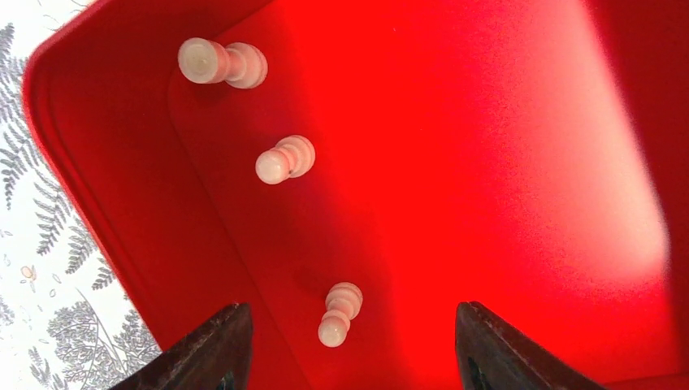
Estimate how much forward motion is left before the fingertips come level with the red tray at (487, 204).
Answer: Approximately 4.5 cm
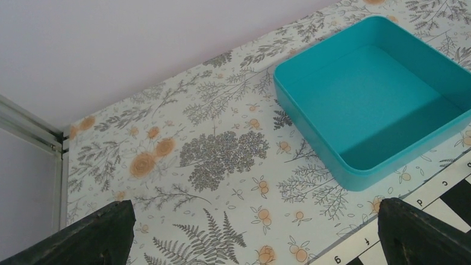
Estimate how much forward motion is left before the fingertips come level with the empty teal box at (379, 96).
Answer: Approximately 27.2 cm
